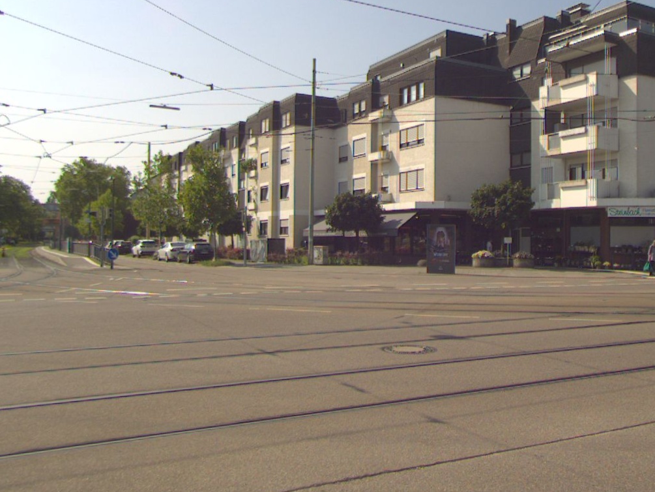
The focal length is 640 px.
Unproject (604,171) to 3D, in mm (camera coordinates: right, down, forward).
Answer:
(14863, -3797, 33349)

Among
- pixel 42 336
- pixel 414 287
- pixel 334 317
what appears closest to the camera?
pixel 42 336

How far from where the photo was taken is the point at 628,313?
12.6m

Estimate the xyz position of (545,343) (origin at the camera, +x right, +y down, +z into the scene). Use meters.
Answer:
(3.12, 1.34, 9.04)

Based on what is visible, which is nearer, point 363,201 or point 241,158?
point 363,201

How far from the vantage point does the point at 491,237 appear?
4138 centimetres

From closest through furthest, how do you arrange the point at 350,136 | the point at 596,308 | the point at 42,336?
the point at 42,336 < the point at 596,308 < the point at 350,136

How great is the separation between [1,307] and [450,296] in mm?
9804

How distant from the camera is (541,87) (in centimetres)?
3631

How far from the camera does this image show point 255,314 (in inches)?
477

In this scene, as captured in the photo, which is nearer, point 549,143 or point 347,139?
point 549,143

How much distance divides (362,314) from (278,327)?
2.10 meters

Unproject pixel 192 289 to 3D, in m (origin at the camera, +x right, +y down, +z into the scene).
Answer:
(-3.64, 1.13, 17.78)

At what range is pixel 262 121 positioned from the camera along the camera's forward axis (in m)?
55.1

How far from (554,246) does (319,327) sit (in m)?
30.9

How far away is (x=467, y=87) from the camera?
40.0 meters

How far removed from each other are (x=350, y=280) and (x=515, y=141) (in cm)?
2365

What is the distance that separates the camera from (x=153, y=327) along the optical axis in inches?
410

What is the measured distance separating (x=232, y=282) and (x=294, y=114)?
3206 cm

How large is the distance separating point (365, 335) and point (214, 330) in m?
2.32

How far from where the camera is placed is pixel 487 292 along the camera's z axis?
17.0 metres

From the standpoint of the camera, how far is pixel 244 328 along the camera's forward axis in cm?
1024

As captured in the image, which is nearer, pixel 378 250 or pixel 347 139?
pixel 378 250
